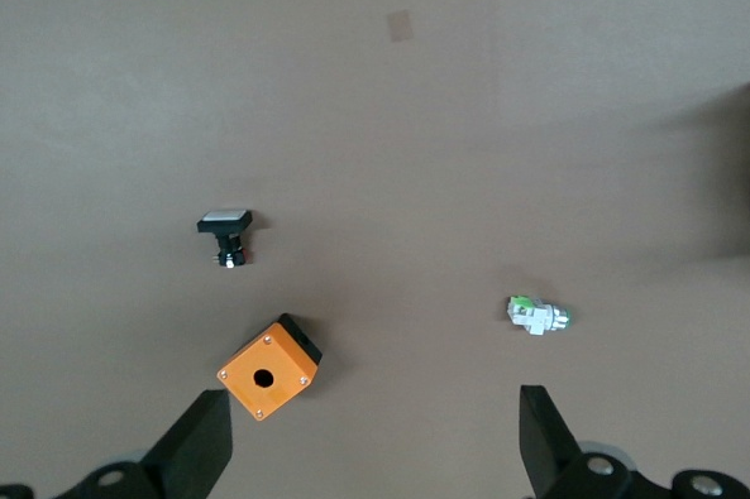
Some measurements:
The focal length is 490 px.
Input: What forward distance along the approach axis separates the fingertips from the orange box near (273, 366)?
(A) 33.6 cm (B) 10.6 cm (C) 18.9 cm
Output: (A) 33.6 cm
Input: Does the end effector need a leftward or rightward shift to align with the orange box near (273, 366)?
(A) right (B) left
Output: (B) left
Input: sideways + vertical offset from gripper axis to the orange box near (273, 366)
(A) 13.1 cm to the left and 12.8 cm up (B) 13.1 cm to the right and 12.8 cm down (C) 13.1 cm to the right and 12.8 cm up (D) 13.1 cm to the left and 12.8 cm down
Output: (D) 13.1 cm to the left and 12.8 cm down
